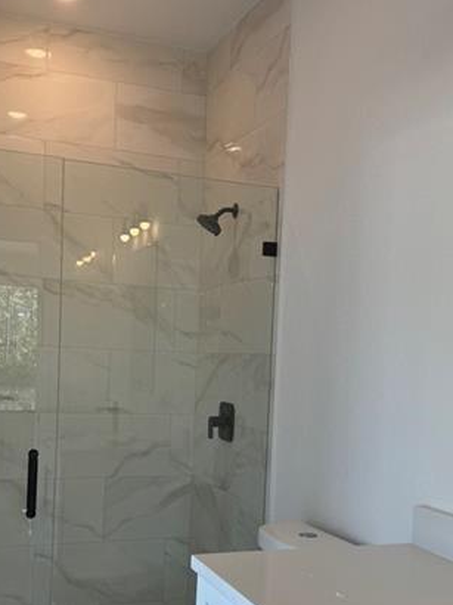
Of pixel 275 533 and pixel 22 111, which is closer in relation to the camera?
pixel 275 533

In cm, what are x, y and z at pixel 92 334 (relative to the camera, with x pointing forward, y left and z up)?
(302, 52, -13)

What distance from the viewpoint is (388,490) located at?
2.01 metres

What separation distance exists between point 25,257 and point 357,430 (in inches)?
58.3

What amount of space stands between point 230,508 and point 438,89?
5.56 ft

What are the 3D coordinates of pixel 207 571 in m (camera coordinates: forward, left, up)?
(1.60, 0.04, -0.57)

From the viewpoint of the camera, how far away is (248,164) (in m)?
3.11

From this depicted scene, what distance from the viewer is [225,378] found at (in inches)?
119

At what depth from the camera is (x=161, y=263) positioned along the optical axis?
10.4ft

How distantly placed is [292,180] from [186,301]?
73 centimetres

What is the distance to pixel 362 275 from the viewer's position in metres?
2.25

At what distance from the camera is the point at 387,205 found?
7.05 ft

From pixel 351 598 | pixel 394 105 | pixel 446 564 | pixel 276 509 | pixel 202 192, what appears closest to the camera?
pixel 351 598

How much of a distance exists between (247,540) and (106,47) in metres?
2.10

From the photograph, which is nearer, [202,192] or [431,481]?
[431,481]

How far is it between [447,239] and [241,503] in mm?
1428

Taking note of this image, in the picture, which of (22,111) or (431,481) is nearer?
(431,481)

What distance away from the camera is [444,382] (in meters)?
1.83

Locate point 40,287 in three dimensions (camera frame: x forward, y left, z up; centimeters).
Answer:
(298, 70, 5)

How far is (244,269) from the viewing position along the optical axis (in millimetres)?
2979

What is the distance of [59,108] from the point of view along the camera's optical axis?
3323mm

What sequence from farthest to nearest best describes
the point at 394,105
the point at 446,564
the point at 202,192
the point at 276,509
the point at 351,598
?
the point at 202,192 → the point at 276,509 → the point at 394,105 → the point at 446,564 → the point at 351,598

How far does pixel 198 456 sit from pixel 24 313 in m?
0.88
